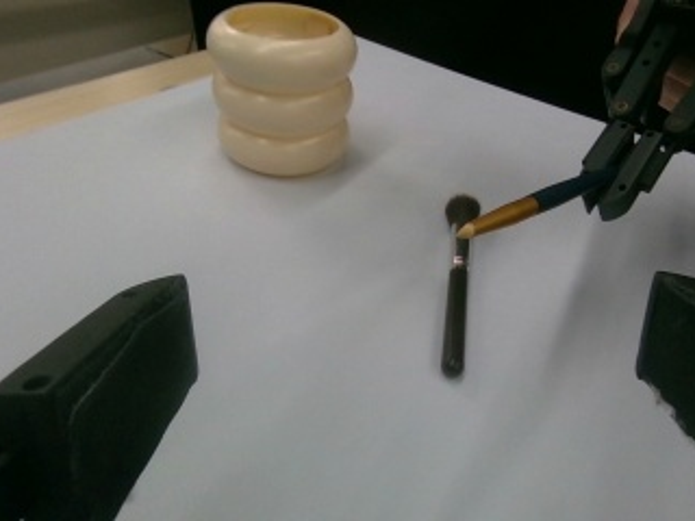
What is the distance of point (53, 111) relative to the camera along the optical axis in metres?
0.44

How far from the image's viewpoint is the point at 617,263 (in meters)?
0.32

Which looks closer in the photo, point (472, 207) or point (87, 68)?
point (472, 207)

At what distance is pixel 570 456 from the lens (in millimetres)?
212

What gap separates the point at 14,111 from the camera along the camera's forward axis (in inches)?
17.23

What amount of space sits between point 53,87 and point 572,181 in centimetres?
160.5

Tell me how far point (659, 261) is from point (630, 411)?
143 millimetres

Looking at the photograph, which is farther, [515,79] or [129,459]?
[515,79]

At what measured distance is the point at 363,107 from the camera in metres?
0.46

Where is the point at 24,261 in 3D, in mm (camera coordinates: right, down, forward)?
(-182, 1, 273)

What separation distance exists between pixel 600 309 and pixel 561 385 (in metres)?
0.07

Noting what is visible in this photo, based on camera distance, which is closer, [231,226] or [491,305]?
[491,305]

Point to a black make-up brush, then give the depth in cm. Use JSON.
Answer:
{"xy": [457, 294], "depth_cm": 26.9}

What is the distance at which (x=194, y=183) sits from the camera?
34.3 centimetres

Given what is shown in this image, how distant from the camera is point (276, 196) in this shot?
13.42 inches

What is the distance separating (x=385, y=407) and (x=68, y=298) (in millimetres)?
177

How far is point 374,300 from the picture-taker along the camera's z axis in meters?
0.27

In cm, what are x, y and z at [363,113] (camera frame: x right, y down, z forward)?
(1.6, -14.1, 45.2)

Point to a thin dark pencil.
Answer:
(515, 209)
